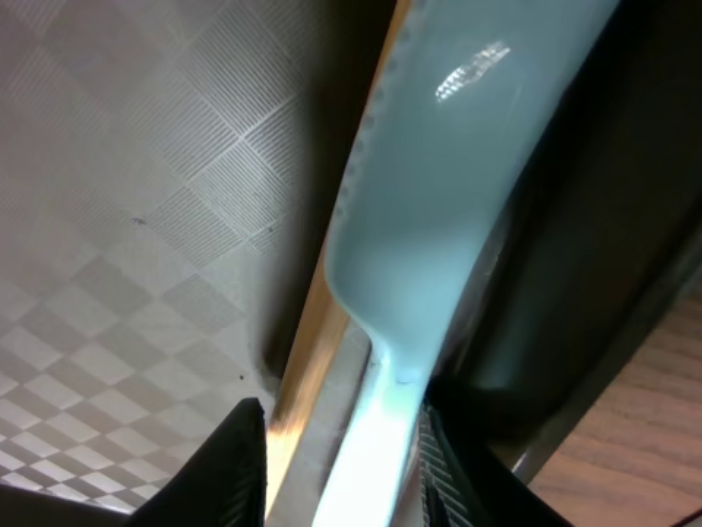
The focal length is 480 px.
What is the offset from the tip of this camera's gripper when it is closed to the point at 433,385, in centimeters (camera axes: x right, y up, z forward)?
(1.8, 0.9, 0.2)

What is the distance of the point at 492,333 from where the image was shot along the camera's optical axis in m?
0.09

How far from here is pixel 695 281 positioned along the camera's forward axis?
0.232 ft

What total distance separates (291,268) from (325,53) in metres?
0.04

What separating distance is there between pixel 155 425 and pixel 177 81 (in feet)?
0.32

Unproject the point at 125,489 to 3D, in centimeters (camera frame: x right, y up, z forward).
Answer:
(-7.7, -7.7, 16.0)

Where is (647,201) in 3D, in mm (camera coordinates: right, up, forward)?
(40, 8, 64)

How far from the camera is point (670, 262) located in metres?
0.07

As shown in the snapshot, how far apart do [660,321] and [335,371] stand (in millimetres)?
58

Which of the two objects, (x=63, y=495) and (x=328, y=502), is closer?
(x=328, y=502)

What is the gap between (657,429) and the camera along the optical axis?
9.4 cm

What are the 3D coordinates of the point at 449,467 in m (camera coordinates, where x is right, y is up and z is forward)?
(0.015, -0.032, 0.074)

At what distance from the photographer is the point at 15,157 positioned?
0.247 feet

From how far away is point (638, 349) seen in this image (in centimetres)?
8.1

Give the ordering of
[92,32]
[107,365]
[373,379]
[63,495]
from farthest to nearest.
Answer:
[63,495], [107,365], [373,379], [92,32]

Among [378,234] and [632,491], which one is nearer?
[378,234]

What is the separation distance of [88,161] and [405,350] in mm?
60

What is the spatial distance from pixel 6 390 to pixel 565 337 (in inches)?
5.56

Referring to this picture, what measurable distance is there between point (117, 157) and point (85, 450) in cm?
11.4

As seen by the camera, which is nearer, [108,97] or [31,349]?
[108,97]

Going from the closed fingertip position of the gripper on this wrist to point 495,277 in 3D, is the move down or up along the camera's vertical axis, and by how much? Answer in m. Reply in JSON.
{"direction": "up", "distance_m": 0.032}

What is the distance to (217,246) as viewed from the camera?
0.263 ft

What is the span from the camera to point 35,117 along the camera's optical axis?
0.07m

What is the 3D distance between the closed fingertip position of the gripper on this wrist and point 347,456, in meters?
0.02

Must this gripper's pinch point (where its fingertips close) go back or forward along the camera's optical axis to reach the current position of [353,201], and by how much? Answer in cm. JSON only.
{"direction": "back", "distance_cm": 2.9}

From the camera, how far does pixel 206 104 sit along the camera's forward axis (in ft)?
0.21

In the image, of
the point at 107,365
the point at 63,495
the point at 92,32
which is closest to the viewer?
the point at 92,32
